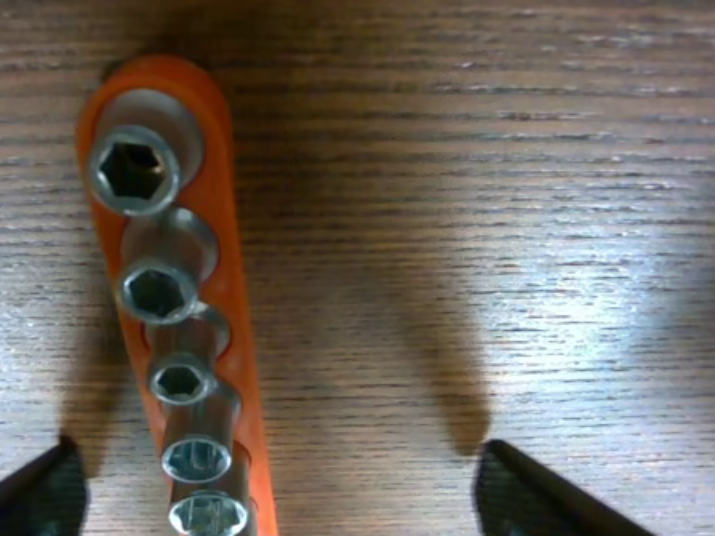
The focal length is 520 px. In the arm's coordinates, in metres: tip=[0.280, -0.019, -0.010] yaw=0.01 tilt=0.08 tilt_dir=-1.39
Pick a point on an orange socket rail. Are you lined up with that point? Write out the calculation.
Orange socket rail: pixel (163, 74)
Where the gripper would land: (279, 457)
Gap right in the image ~ -0.012 m
Gap up in the image ~ 0.069 m
Image right, in the arm's axes = (cos(yaw), sin(yaw)) = (cos(0.01), sin(0.01)) = (1.000, 0.010)
Image up, in the arm's axes = (-sin(yaw), cos(yaw)) = (-0.010, 1.000)
Move = gap right * image right + gap up * image up = -0.012 * (1.000, 0.010) + 0.069 * (-0.010, 1.000) = (-0.013, 0.069) m
Goal = tip + move = (0.280, -0.019) + (-0.013, 0.069) = (0.267, 0.050) m
Length of the move = sqrt((-0.013)**2 + 0.069**2) = 0.070 m
Lined up (within 0.02 m)? 0.070 >= 0.02, so no
